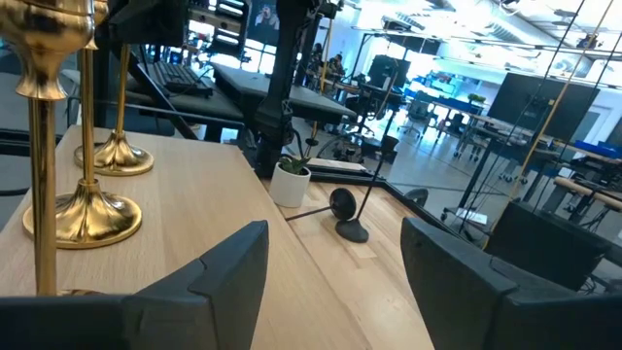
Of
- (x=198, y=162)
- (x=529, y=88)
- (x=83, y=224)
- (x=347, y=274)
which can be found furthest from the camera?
(x=529, y=88)

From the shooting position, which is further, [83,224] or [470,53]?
[470,53]

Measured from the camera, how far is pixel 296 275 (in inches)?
9.05

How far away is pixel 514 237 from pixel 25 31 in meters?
3.121

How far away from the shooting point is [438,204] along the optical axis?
378.1 centimetres

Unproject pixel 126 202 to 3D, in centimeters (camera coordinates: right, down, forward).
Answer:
(-13.9, 2.0, 24.0)

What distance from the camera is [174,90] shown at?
102.0 centimetres

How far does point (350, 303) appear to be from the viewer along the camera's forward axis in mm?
440

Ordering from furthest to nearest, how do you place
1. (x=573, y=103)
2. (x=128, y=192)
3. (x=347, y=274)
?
(x=573, y=103) → (x=347, y=274) → (x=128, y=192)

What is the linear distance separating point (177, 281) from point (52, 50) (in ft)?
0.263

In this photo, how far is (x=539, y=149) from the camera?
2.725 meters

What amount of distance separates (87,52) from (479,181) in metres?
4.097

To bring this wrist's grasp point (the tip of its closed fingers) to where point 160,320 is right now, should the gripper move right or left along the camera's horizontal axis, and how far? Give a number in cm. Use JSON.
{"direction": "left", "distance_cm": 3.0}

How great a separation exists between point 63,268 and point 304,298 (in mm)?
143

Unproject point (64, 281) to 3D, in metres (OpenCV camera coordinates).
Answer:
(-0.132, 0.057, 0.169)

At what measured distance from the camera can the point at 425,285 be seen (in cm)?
9.0

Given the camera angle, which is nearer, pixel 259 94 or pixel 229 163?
pixel 229 163

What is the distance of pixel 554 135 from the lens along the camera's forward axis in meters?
2.536

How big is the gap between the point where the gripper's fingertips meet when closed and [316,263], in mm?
415

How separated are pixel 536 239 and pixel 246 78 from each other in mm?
2520

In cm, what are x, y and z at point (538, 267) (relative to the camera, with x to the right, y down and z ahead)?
(176.2, 69.5, 238.0)

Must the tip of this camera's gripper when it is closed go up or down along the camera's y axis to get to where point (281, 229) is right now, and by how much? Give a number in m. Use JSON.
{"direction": "down", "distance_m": 0.029}

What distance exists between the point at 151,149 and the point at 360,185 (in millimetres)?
651

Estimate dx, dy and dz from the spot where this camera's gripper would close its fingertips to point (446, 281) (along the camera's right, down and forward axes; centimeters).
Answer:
(2.4, 0.8, -3.0)

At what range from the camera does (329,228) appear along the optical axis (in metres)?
0.627

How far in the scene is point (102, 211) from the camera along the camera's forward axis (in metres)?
0.218

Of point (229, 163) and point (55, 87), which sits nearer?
point (55, 87)
